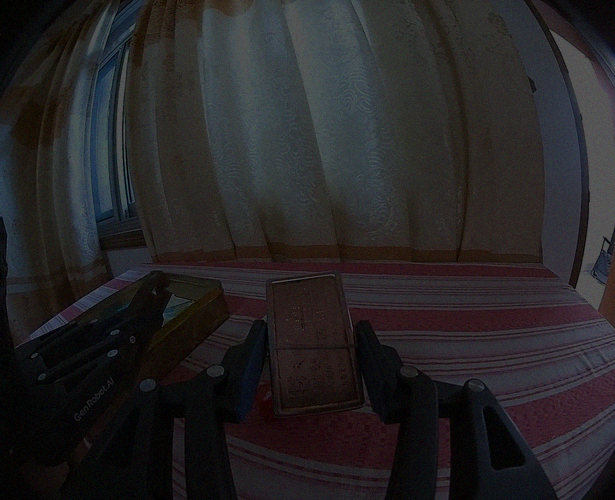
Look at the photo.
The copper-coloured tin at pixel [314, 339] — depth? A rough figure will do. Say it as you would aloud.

One hundred eight millimetres

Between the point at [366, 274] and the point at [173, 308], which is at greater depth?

The point at [366, 274]

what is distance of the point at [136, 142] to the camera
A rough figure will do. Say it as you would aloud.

Four hundred seventy-three millimetres

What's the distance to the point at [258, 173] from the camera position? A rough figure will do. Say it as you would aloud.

Five hundred seven millimetres

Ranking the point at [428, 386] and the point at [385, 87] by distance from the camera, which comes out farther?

The point at [385, 87]

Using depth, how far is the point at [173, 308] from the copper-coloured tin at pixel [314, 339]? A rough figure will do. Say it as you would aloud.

Two hundred sixty-six millimetres

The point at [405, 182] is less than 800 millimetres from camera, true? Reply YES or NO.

YES

